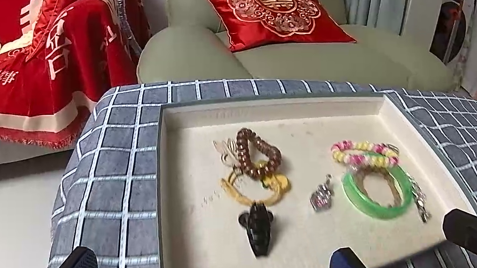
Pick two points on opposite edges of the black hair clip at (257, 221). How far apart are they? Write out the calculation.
Actual size ≈ 3.4 cm
Opposite edges: (250, 206), (269, 247)
Size in the image = √((269 − 250)² + (247 − 206)²) = 45 px
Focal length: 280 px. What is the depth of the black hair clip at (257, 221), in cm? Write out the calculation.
Depth = focal length × actual size / size in the image = 280 × 3.4 / 45 = 21.2 cm
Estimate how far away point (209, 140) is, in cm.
29.4
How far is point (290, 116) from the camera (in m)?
0.317
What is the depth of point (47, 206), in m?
0.921
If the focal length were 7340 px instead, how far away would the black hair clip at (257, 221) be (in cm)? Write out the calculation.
Depth = focal length × actual size / size in the image = 7340 × 3.4 / 45 = 554.6 cm
